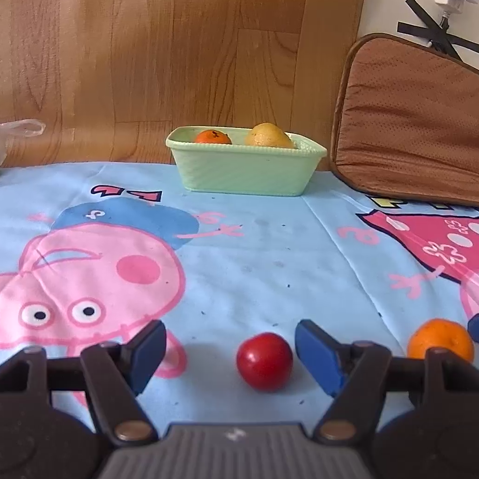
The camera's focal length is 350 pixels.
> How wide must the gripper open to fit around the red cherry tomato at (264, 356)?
24 mm
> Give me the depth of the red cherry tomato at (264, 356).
141 mm
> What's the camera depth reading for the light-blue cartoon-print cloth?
228 mm
